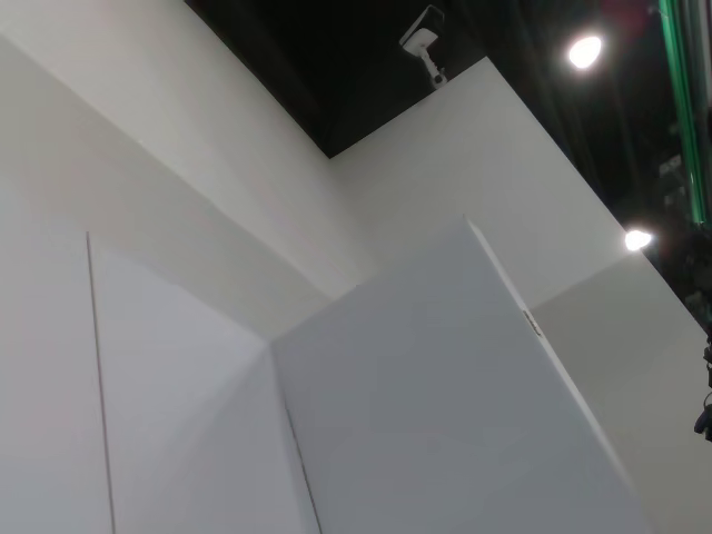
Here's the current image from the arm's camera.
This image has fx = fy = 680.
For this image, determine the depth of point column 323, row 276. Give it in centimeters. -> Its depth is about 171.8 cm.
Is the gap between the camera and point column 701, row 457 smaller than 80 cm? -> no
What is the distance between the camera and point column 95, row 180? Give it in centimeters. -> That's 92.3 cm.
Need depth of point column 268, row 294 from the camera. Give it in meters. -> Approximately 1.291 m.
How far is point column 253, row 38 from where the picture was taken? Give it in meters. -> Looks like 2.363 m.
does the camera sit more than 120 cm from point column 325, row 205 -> yes
